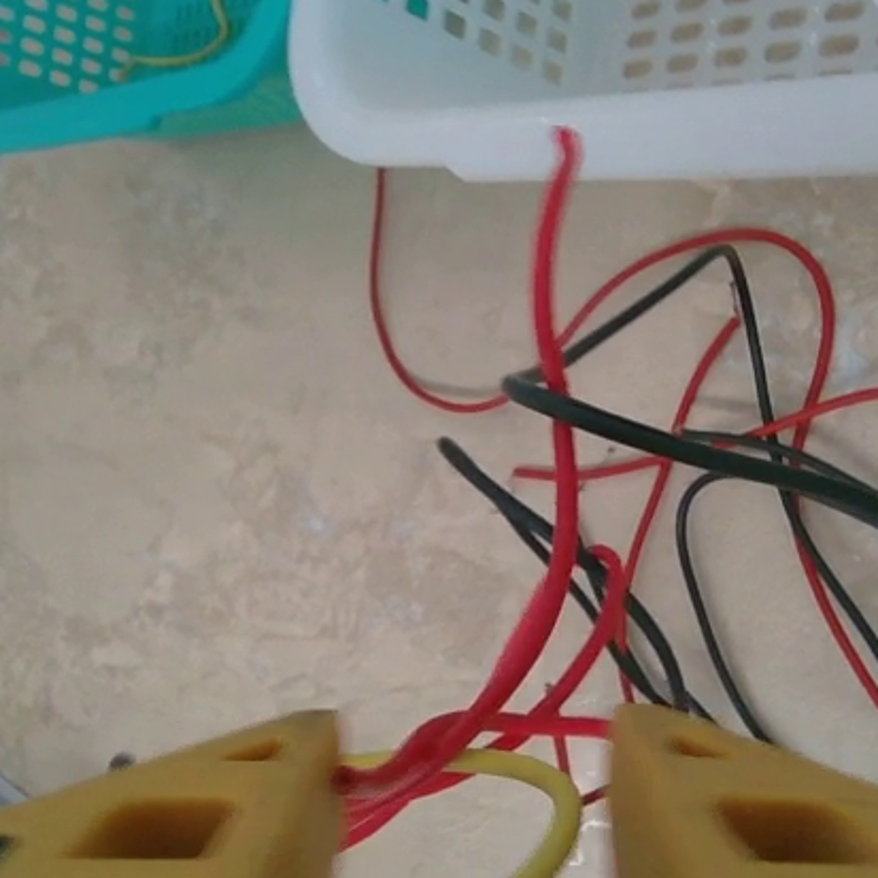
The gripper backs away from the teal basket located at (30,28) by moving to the right.
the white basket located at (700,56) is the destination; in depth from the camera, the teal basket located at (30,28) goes closer
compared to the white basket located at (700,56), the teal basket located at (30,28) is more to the left in this shot.
